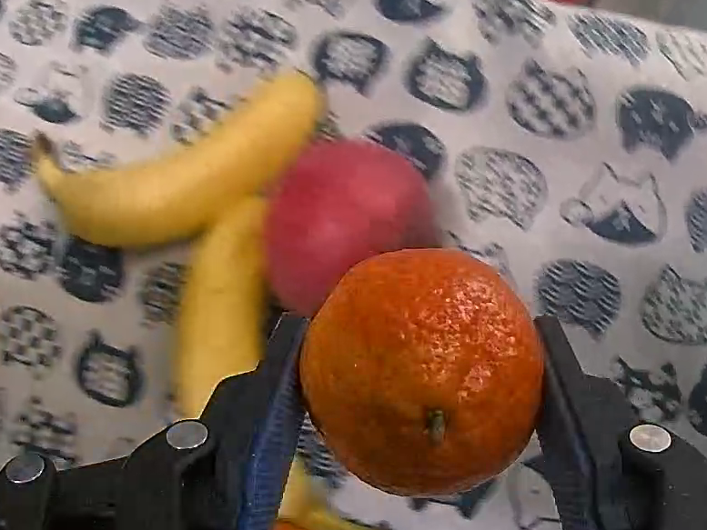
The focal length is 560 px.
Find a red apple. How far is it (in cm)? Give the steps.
Pixel: (353, 200)
Endpoints: (266, 255), (415, 169)
Size in pixels = √((415 − 266)² + (255 − 169)²) = 172 px
Real size ≈ 6.4 cm
Depth = focal length × real size / size in pixels = 560 × 6.4 / 172 = 20.8 cm
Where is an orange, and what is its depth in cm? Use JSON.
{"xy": [419, 356], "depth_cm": 8.8}
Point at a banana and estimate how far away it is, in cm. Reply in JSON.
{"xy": [146, 205], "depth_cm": 22.5}
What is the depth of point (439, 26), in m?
0.268
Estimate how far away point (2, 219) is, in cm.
24.1
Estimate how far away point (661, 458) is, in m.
0.068
